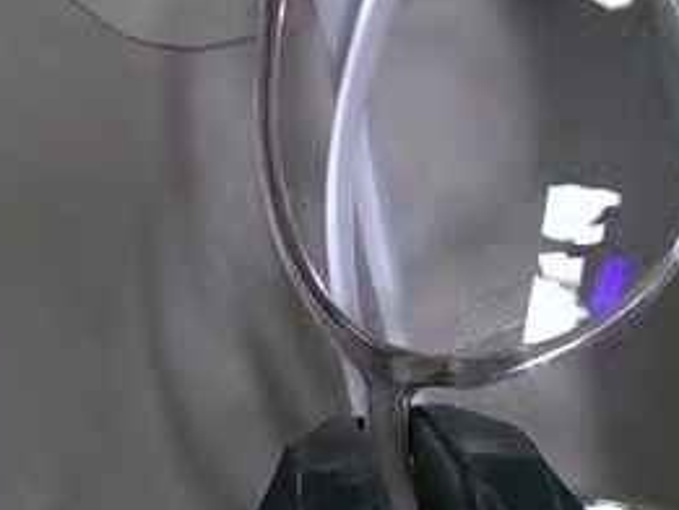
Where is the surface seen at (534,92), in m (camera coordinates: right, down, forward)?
(0.023, -0.019, 0.124)

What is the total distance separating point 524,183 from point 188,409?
0.05m

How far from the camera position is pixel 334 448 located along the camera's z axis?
0.09 meters

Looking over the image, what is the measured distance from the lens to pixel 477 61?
0.414 feet

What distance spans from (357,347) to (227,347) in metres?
0.03

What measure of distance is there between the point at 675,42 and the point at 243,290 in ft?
0.21

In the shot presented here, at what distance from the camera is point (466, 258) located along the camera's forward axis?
121 millimetres

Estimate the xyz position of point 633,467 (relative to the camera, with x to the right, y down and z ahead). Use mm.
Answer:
(34, 25, 120)

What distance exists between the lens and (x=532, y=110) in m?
0.12

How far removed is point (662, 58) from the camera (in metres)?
0.12

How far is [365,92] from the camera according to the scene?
0.416ft

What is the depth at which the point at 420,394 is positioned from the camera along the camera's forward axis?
0.387 feet

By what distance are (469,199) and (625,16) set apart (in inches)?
1.09

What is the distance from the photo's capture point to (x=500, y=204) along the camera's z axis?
0.399 feet

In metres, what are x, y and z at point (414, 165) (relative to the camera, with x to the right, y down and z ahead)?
(0.009, -0.011, 0.125)

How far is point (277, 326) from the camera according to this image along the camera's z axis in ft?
0.45
